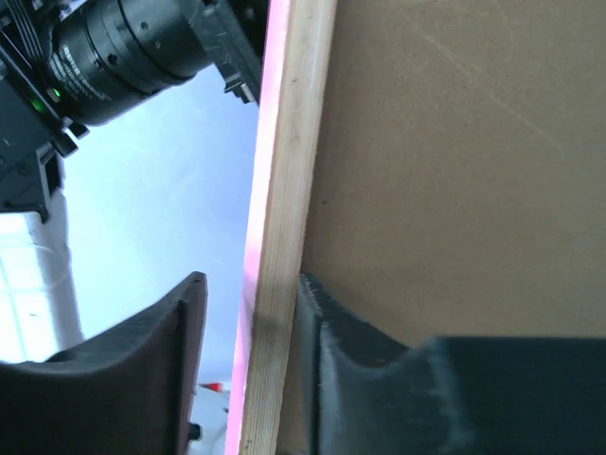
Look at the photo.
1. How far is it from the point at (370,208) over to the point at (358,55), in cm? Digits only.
5.3
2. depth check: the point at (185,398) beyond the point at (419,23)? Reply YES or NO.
NO
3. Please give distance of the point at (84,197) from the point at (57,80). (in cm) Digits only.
35.8
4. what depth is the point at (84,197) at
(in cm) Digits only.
52.7
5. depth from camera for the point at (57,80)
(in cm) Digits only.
21.0
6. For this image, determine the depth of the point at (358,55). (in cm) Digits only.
14.0
